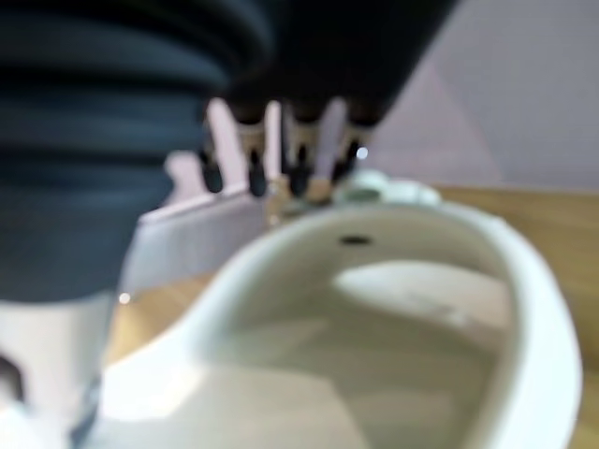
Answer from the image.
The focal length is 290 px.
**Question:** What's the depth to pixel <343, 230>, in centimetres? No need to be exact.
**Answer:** The depth is 13 cm.

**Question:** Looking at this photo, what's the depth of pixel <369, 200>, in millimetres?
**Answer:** Somewhere near 136 mm.

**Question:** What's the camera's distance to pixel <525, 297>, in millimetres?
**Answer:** I'd estimate 81 mm.

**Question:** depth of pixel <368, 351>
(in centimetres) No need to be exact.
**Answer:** It's roughly 13 cm from the lens.

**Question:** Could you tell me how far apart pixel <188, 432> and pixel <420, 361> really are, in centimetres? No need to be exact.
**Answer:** About 9 cm.

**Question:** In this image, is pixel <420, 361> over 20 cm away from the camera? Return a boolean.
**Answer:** false

